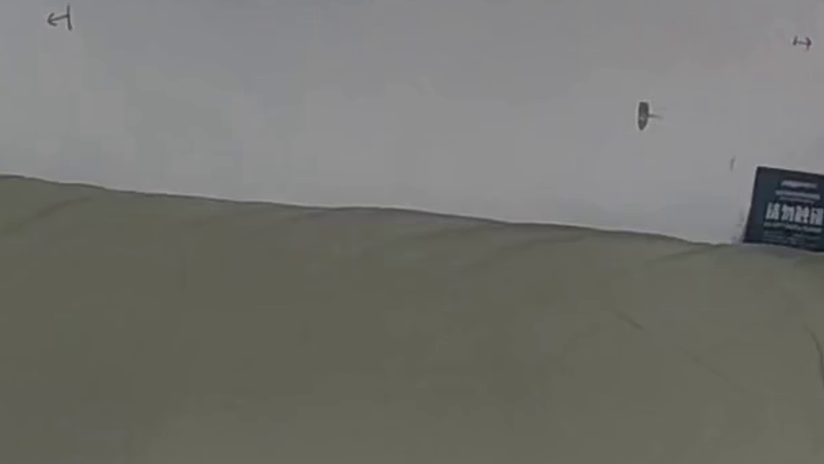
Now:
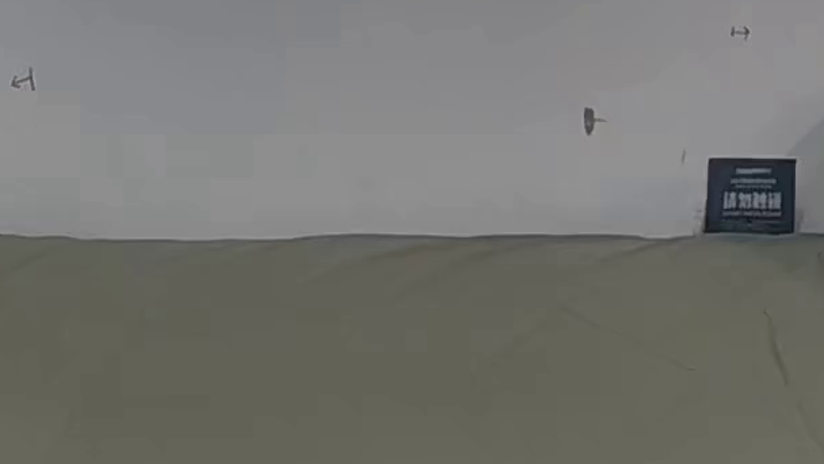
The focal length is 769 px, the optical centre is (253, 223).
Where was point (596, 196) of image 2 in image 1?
[640, 193]
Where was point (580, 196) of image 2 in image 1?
[624, 191]
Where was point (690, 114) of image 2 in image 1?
[740, 121]
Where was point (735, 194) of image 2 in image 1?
[778, 206]
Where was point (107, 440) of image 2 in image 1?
[148, 422]
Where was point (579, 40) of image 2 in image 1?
[640, 32]
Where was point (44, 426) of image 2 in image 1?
[78, 401]
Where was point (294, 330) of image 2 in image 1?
[339, 311]
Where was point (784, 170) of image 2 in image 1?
out of view
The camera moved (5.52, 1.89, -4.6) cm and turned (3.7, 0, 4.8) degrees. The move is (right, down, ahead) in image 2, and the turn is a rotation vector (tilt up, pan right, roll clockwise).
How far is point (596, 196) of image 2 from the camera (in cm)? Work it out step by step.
Same point in image 1: (640, 193)
Lens distortion: too large to triangulate
Depth by eye ≈ 122.2 cm
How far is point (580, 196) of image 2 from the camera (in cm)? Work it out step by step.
Same point in image 1: (624, 191)
Lens distortion: too large to triangulate
Depth by eye ≈ 122.7 cm
